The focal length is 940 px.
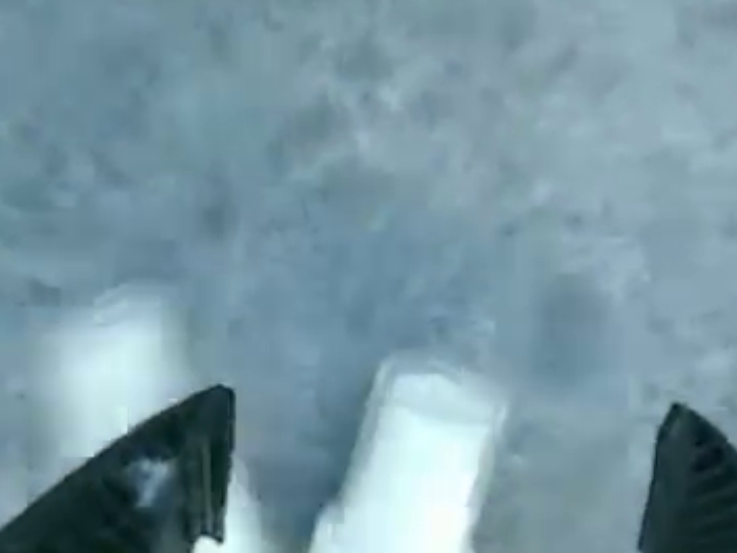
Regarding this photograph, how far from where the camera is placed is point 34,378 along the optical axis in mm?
129

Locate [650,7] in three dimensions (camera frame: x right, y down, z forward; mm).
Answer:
(34, -32, 114)

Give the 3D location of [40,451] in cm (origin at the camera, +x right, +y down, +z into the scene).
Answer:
(-4.7, 2.5, 13.3)

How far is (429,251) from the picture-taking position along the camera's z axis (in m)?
0.124

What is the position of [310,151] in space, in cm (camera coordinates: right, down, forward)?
(-0.7, -1.6, 11.9)

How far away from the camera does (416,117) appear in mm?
118

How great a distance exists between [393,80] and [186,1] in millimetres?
27

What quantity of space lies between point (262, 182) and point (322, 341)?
2.4 centimetres

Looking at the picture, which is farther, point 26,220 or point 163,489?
point 26,220

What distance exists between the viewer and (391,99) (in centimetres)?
11.7

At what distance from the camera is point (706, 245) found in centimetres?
12.6

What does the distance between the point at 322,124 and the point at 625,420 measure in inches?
2.35

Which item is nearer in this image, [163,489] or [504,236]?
[163,489]

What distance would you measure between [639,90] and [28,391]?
9.1 cm

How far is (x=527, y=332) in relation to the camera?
0.424ft

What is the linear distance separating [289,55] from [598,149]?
0.134 ft

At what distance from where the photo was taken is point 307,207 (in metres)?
0.122

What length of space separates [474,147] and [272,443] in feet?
0.166

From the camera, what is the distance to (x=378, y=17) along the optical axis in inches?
4.45

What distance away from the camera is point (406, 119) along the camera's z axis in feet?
0.386
